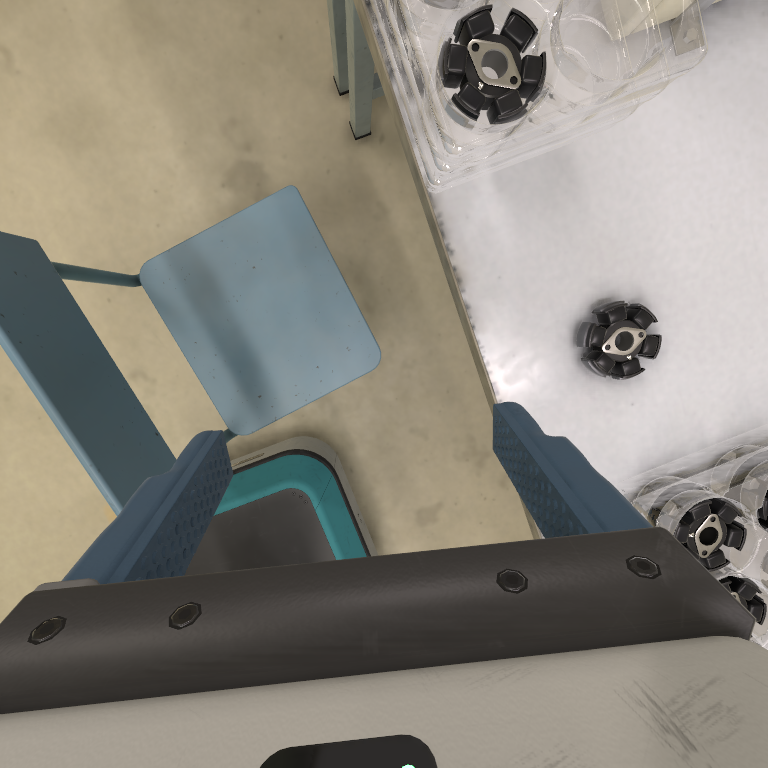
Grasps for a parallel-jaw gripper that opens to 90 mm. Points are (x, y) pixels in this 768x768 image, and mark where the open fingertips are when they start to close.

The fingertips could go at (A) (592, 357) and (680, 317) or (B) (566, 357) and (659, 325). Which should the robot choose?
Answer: B

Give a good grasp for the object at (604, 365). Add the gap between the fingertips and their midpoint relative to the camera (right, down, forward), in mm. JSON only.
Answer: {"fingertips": [[604, 389], [620, 290]], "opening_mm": 90, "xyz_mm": [208, -40, 389]}

